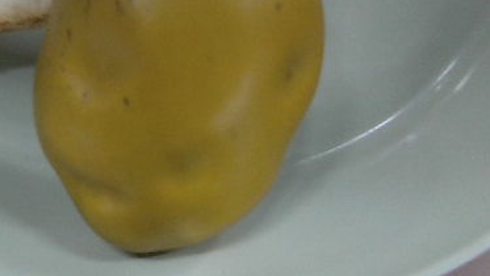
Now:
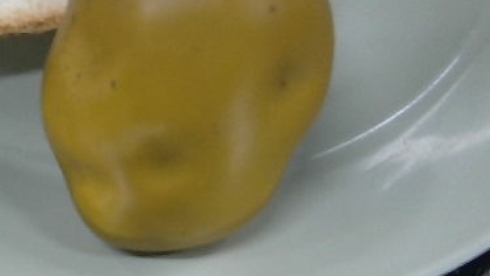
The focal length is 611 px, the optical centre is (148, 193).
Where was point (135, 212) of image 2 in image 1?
moved
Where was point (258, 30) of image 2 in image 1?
moved
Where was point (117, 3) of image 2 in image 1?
moved
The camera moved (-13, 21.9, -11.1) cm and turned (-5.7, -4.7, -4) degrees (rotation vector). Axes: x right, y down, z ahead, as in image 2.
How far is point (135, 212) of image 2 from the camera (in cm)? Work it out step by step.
Match in image 1: it moved, so can't triangulate
Depth by eye ≈ 14.0 cm
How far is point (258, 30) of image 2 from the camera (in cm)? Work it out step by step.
Match in image 1: it moved, so can't triangulate
Depth by eye ≈ 12.3 cm
